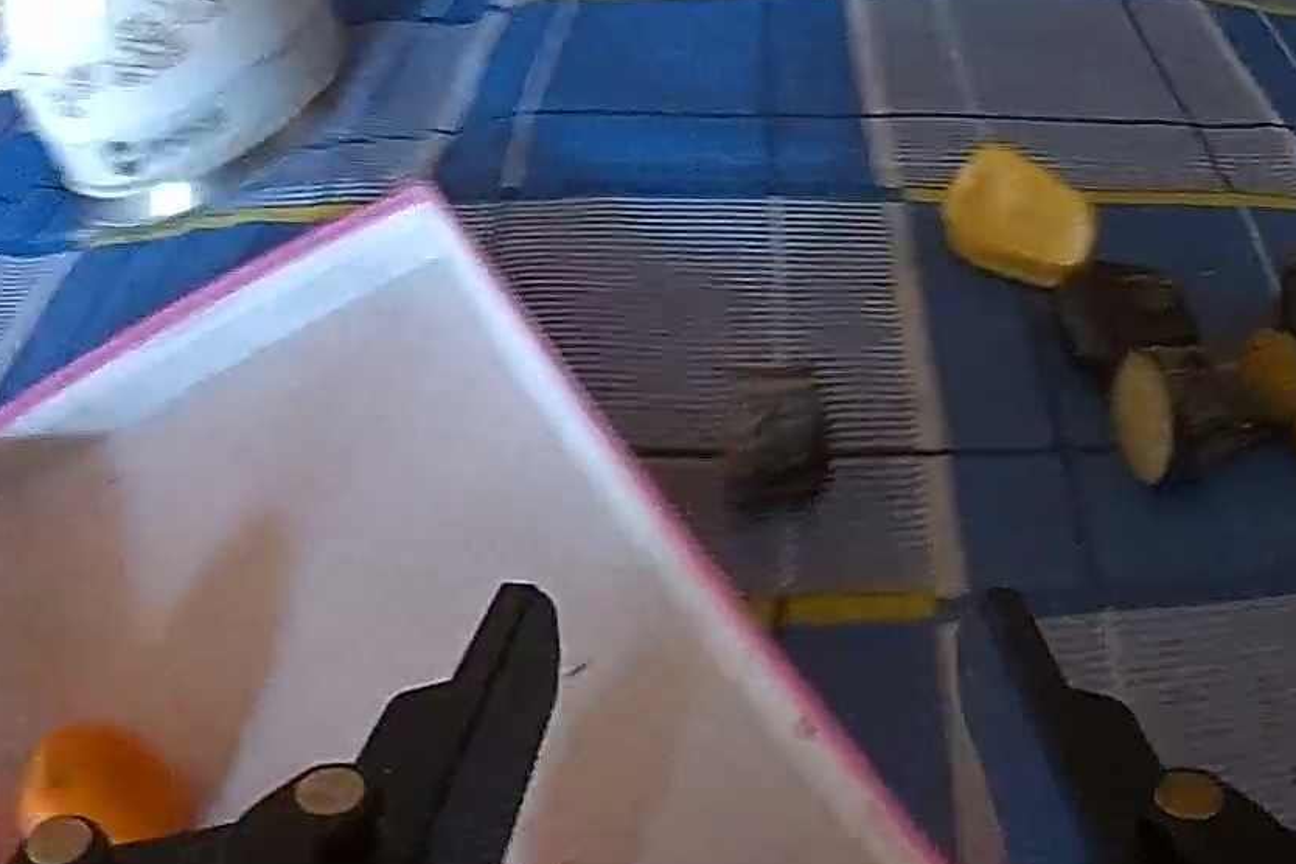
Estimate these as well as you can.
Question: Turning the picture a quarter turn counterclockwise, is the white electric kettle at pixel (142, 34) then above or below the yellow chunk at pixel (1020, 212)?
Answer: Below

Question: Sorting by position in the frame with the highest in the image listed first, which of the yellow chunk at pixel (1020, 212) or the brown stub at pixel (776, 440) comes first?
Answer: The yellow chunk

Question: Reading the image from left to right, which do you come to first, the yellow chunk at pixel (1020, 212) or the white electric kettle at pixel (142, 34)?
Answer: The white electric kettle

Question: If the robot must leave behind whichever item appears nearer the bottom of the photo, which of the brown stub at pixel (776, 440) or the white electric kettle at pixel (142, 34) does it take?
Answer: The white electric kettle

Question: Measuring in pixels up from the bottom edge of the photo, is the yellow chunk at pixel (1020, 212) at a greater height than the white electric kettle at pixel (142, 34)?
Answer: No

